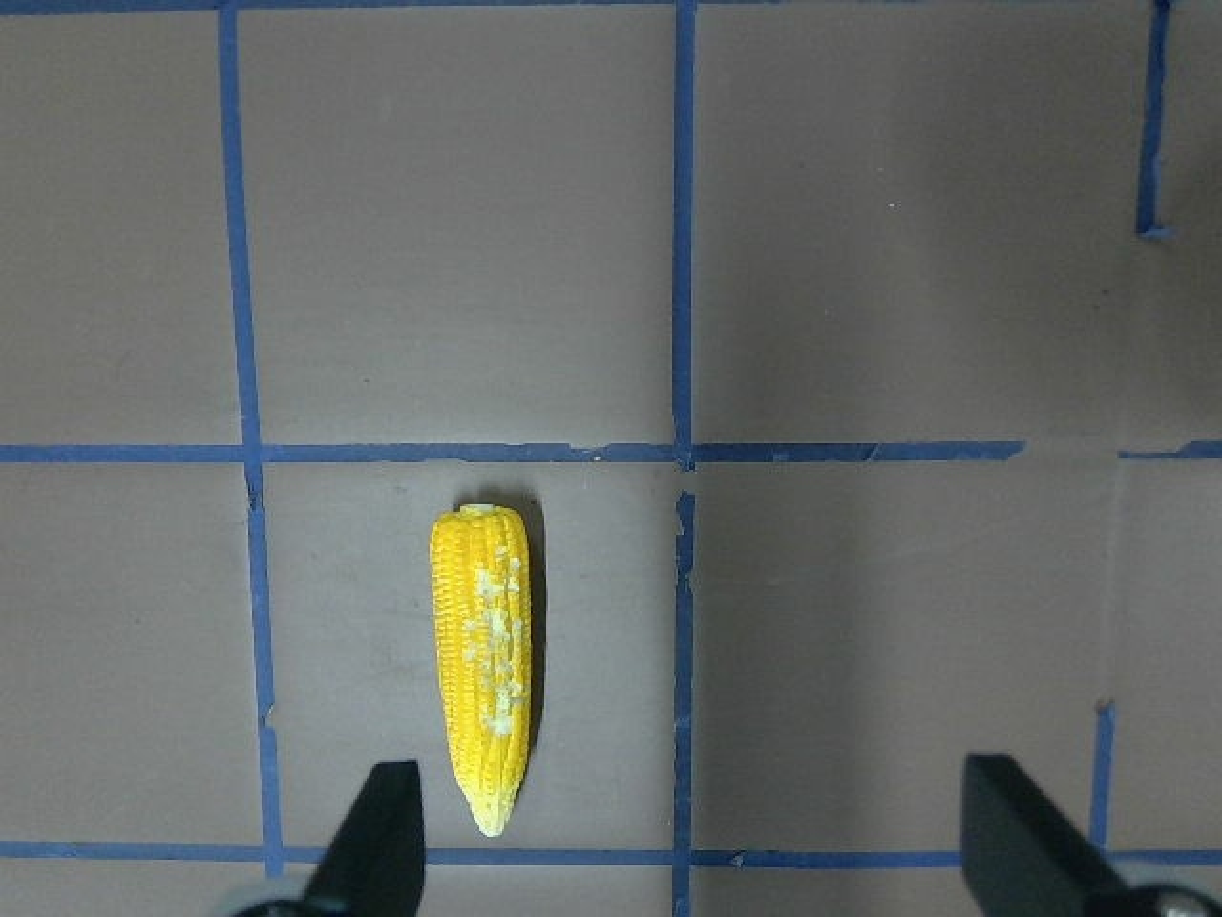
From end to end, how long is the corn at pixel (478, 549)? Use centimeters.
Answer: It's 18.3 cm long.
